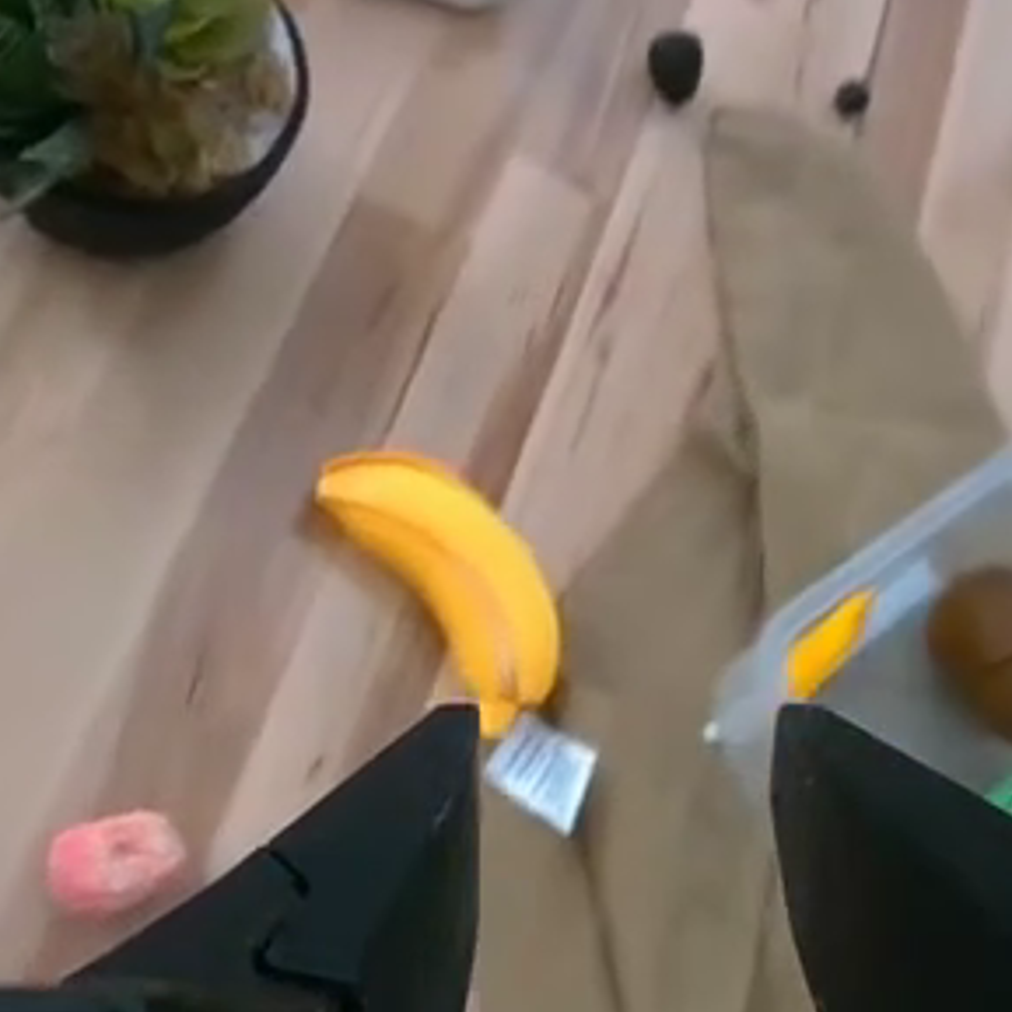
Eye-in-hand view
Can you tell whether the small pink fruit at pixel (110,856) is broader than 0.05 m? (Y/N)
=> N
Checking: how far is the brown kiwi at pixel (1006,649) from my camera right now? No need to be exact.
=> 0.40 m
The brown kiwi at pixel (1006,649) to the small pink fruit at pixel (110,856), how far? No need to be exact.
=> 0.30 m
